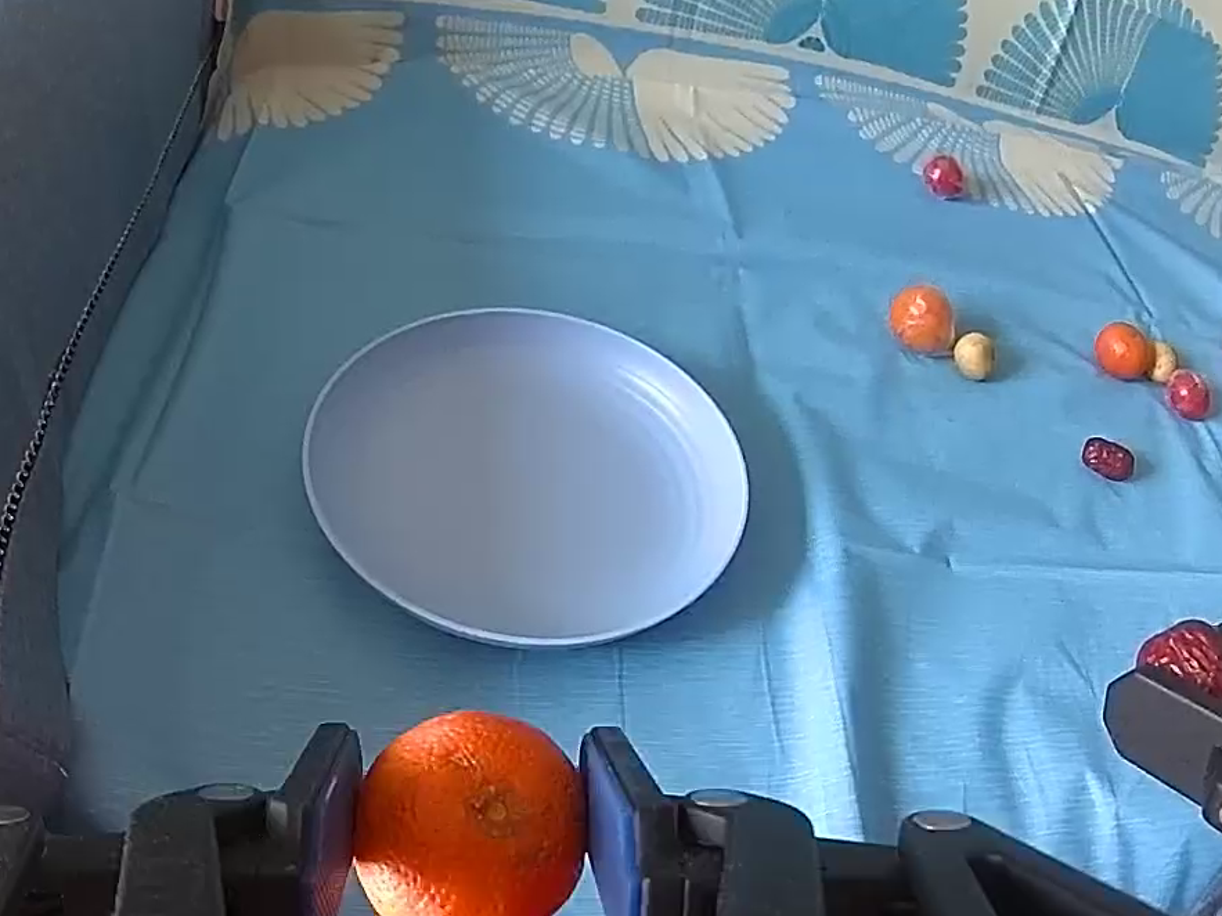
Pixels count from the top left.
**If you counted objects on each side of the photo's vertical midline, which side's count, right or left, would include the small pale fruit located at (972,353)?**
right

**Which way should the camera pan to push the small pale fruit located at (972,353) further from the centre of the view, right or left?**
left

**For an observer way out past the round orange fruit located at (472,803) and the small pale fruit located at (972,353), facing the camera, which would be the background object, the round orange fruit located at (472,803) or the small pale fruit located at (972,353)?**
the round orange fruit

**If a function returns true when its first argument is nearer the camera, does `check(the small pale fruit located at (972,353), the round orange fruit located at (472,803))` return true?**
no

